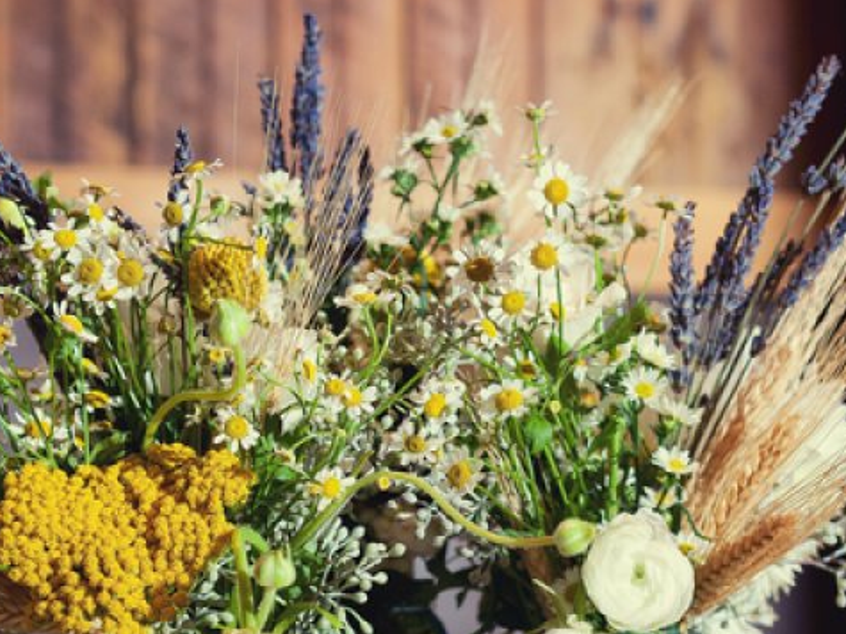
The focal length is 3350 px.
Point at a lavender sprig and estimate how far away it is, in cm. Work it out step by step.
Location: (750, 221)
Opposite edges: (697, 360), (827, 56)
Size in pixels = sqrt((827 - 697)**2 + (360 - 56)**2) = 331 px
True size ~ 10.1 cm
Distance from the camera = focal length * true size / size in pixels = 3350 * 10.1 / 331 = 102.2 cm
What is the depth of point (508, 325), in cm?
100.5
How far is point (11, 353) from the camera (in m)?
0.997
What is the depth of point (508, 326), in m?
1.006
